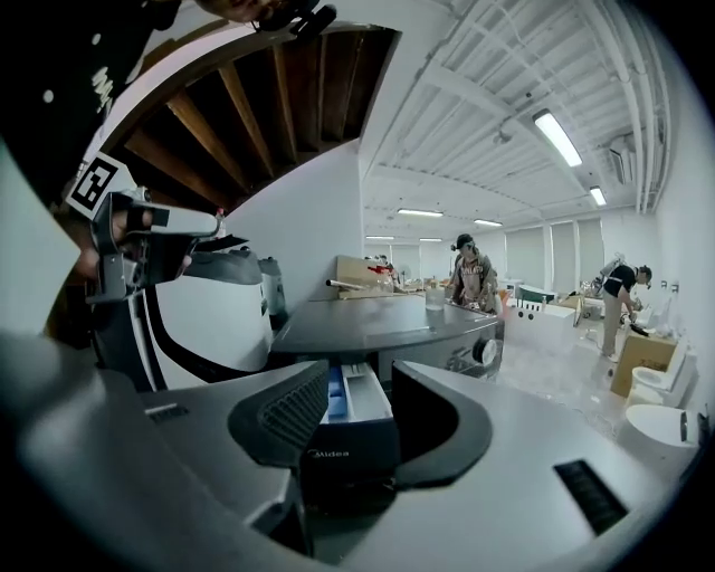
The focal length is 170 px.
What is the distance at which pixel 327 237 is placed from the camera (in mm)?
1671

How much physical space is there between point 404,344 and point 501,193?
4533mm

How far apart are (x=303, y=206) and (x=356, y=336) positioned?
1.596m

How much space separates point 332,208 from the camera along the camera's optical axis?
5.404 feet

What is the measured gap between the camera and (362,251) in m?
1.811

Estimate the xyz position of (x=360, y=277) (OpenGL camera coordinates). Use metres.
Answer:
(-0.010, 0.031, -1.671)

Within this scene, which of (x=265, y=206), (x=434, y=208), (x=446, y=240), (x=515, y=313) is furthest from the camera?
(x=446, y=240)

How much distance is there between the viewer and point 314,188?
155.8cm

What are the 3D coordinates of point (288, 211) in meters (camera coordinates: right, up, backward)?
(-0.720, 0.686, -1.516)

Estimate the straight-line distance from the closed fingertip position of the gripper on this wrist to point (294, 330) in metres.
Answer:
0.325

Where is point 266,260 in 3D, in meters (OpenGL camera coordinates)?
(-0.708, 0.148, -1.146)

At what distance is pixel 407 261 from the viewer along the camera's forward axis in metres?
5.713

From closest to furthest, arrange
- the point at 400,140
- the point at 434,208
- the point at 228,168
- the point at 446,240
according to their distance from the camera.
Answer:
1. the point at 228,168
2. the point at 400,140
3. the point at 434,208
4. the point at 446,240

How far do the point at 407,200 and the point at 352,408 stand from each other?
4.130 metres

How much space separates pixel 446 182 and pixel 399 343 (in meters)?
3.414

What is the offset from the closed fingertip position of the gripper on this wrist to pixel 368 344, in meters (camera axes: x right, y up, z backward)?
(0.020, -0.067, -0.196)

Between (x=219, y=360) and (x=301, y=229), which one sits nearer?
(x=219, y=360)

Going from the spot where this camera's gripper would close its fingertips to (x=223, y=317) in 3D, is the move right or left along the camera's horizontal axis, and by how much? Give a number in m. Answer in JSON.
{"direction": "left", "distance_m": 0.370}

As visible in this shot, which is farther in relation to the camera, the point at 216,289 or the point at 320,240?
the point at 320,240

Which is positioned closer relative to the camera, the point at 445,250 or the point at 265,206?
the point at 265,206

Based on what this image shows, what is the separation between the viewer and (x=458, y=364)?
318 millimetres

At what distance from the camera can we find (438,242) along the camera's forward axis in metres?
5.225

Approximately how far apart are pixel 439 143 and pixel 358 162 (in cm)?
114.9

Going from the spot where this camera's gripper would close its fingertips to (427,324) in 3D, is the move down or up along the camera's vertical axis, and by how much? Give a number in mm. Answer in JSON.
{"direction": "down", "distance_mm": 58}

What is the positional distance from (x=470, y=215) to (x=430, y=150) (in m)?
3.102

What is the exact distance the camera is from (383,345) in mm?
294

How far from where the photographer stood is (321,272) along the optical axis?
66.32 inches
